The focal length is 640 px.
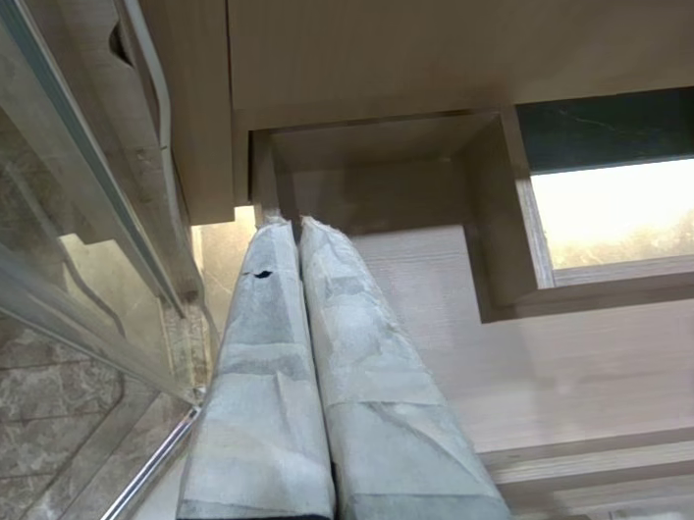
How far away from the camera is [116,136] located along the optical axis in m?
0.390

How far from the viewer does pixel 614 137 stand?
85.7 centimetres

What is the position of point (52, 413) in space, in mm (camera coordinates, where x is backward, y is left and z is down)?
(-838, 421, 220)

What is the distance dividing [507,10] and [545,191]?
1.318 feet

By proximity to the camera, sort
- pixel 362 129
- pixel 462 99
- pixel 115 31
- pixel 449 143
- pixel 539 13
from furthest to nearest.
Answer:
pixel 449 143 > pixel 362 129 > pixel 462 99 > pixel 539 13 > pixel 115 31

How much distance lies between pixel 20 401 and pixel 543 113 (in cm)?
80.3

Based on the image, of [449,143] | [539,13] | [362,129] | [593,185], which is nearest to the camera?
[539,13]

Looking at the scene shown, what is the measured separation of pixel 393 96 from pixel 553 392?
38.7 cm

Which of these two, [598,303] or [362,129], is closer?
[362,129]

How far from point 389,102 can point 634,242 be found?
402 mm

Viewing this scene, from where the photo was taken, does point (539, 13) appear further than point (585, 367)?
No

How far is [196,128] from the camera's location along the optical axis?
0.528m

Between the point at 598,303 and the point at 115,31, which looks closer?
the point at 115,31

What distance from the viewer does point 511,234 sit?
0.682m

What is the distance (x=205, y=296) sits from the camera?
36.83 inches

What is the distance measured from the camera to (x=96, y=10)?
0.946ft

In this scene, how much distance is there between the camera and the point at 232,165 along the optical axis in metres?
0.619

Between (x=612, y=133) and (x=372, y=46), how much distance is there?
503 millimetres

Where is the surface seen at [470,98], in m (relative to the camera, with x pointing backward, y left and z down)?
(-0.585, -0.103, -0.141)

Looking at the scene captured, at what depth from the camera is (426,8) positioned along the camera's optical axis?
42.4 centimetres

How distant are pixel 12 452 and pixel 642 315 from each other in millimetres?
820

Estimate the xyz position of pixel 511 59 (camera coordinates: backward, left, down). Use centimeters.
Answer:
(-51.9, -12.2, -15.5)

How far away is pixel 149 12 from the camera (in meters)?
0.367
